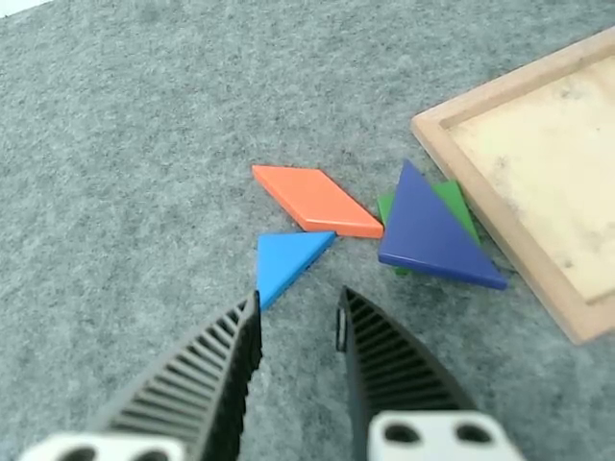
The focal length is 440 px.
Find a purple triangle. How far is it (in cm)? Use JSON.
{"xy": [432, 240], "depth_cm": 16.5}
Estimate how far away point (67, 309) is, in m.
0.181
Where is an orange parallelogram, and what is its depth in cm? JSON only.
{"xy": [316, 199], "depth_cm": 19.0}
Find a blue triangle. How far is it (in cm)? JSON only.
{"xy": [288, 261], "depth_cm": 17.9}
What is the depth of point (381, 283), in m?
0.172
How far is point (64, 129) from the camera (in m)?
0.230
